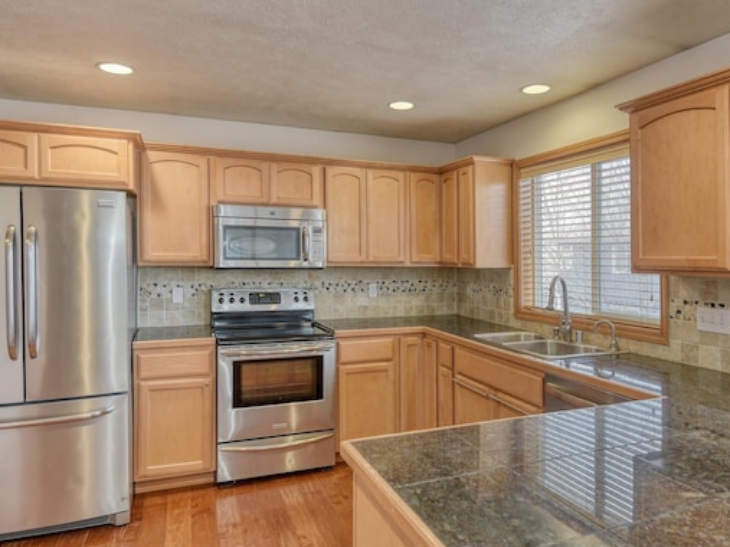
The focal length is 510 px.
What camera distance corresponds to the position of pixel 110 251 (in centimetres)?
266

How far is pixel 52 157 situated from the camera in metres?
2.78

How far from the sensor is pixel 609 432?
1412 mm

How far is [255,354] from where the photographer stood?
316 cm

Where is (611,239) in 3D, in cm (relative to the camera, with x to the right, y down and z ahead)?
(139, -19, 281)

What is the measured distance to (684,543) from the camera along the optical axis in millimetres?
847

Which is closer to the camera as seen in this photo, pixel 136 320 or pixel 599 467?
pixel 599 467

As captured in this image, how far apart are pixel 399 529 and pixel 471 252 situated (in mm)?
2669

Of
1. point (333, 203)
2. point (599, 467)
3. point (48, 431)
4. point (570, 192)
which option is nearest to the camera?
point (599, 467)

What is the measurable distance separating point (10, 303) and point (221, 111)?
1729mm

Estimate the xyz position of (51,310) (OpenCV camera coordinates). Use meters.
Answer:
(-1.54, 0.18, 2.56)

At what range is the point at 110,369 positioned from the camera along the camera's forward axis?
2.69 m

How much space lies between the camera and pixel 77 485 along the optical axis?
265 cm

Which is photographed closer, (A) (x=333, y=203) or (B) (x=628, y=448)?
(B) (x=628, y=448)

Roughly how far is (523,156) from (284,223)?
1744 mm

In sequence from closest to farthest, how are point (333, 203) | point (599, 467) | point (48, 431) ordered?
point (599, 467)
point (48, 431)
point (333, 203)

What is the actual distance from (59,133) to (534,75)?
8.52 feet

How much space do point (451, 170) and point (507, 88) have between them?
934 mm

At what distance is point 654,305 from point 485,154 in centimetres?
185

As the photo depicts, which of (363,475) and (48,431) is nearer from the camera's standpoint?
(363,475)

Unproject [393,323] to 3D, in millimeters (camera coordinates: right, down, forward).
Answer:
(220, 371, 3825)

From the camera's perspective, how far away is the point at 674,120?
2028mm

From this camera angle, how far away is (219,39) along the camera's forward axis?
7.53 ft
